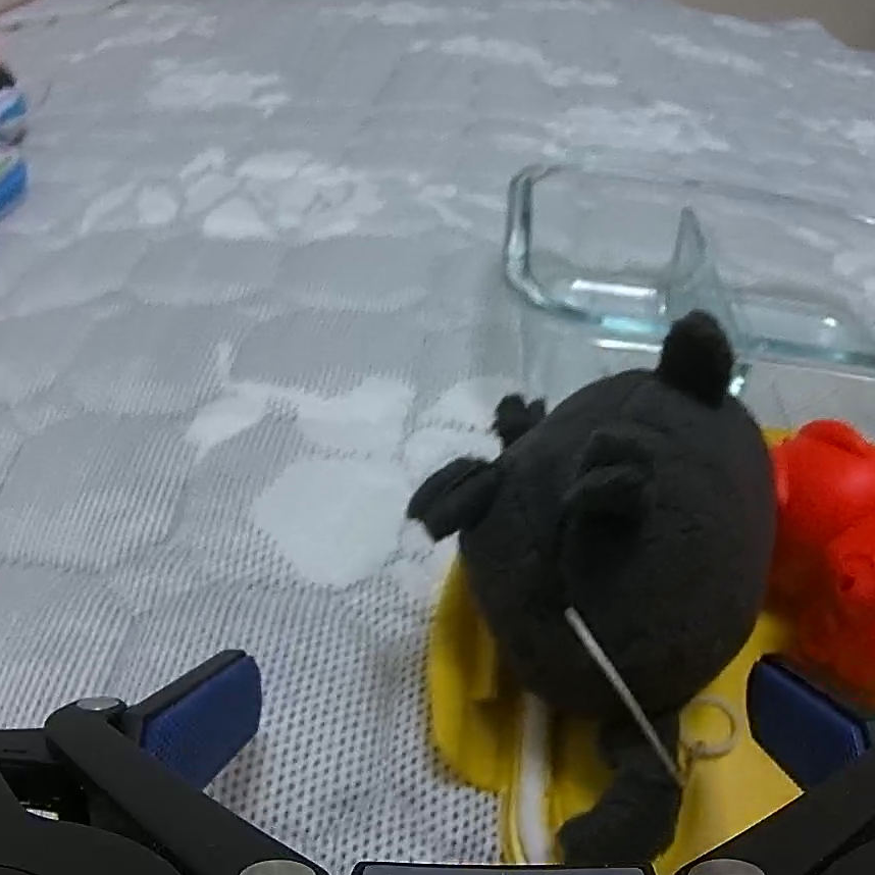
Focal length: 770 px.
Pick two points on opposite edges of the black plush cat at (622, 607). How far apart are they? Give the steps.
Actual size ≈ 6.4 cm
Endpoints: (500, 661), (773, 541)
Size in pixels = √((773 - 500)² + (661 - 541)²) = 298 px
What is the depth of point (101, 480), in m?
0.223
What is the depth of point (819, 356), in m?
0.228
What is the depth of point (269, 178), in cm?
39.8
